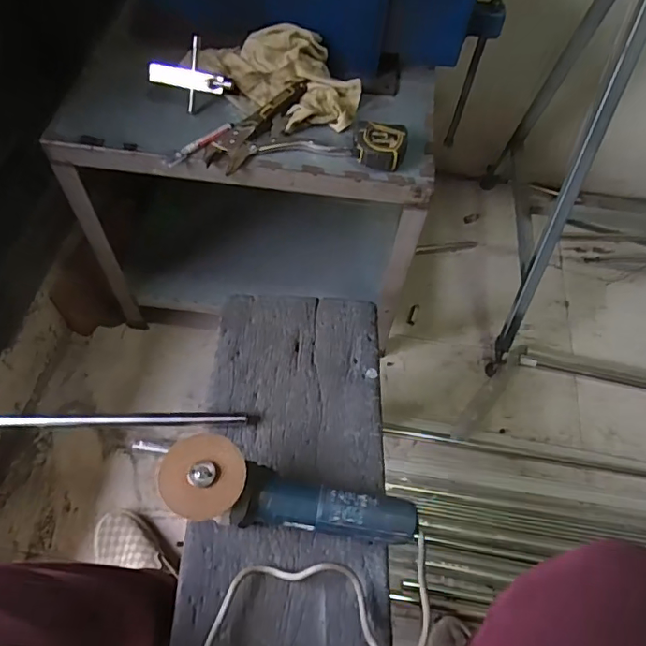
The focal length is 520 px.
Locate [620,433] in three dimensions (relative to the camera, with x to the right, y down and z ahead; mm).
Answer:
(691, 258, 1213)

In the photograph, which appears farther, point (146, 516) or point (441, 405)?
point (441, 405)

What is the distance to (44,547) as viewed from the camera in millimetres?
1000

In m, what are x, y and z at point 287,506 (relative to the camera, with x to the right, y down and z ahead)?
(-0.042, 0.219, 0.622)

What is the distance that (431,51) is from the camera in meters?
0.856

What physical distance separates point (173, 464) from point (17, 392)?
26.93 inches

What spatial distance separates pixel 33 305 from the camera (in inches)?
42.69

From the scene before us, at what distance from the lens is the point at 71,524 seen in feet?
3.375

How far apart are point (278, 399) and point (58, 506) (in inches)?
23.58

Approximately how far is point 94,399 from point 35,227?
0.395m

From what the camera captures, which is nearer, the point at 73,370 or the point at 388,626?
the point at 388,626

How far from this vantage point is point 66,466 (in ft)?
3.479

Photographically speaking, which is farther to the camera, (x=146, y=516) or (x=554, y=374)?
(x=554, y=374)

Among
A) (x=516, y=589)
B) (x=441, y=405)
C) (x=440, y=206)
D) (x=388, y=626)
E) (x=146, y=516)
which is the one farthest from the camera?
(x=440, y=206)

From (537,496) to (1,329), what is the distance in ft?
3.925

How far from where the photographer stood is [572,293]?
4.503 feet

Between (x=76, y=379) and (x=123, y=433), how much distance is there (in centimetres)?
19.0

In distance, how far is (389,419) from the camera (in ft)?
3.830

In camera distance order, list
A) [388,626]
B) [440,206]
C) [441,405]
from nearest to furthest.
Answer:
[388,626] < [441,405] < [440,206]

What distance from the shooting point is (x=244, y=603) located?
0.611 m

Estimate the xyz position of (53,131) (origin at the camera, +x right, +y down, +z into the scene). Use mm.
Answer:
(-409, -291, 793)

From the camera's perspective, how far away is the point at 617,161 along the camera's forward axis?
4.873ft

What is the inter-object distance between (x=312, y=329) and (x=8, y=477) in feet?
2.423
